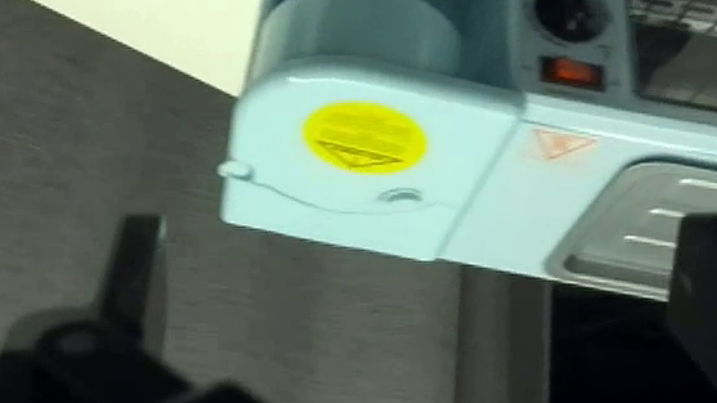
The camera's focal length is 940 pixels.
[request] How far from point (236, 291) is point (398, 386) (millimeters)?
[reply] About 267 millimeters apart.
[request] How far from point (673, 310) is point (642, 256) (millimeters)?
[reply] About 423 millimeters apart.
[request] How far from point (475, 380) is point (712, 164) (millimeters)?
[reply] About 927 millimeters apart.
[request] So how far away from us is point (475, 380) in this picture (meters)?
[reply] I'd estimate 1.369 meters.
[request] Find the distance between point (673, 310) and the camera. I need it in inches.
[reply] 6.6 inches, roughly.
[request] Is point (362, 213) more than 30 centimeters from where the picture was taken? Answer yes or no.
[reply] yes
